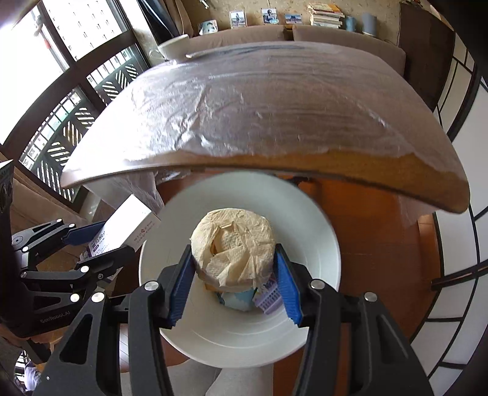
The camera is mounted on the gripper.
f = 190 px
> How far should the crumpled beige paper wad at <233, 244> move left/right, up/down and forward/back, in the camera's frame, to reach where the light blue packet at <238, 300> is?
right by 0.8 centimeters; down by 18.8 centimeters; forward by 27.4 centimeters
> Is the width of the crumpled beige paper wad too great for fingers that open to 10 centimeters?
no
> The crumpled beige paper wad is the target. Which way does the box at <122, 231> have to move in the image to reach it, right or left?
right
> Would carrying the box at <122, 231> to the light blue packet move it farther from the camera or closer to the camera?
farther
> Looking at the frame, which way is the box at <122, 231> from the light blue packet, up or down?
up
